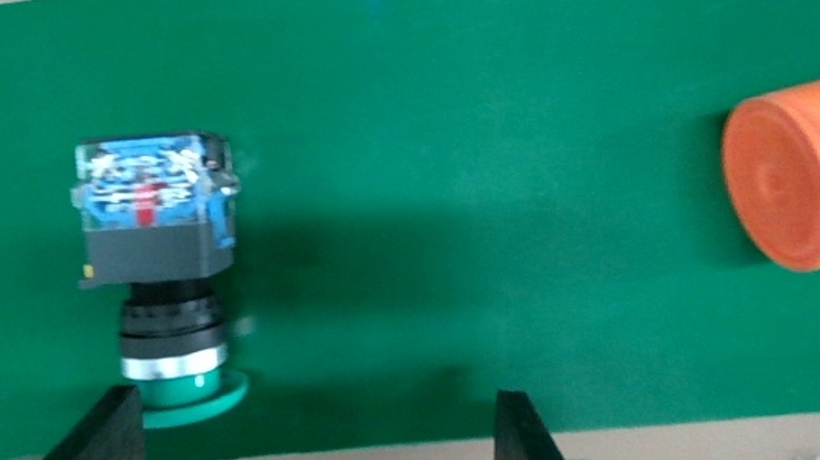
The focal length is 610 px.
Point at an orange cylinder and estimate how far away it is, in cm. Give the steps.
Position in the image: (791, 141)
Opposite edges: (790, 88), (790, 268)
Size in pixels = 268 - 88 = 180 px
Actual size ≈ 4.7 cm
Distance = focal length × actual size / size in pixels = 610 × 4.7 / 180 = 15.9 cm
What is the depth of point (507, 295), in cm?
17.7
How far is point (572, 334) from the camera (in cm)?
17.7
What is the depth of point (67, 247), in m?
0.18
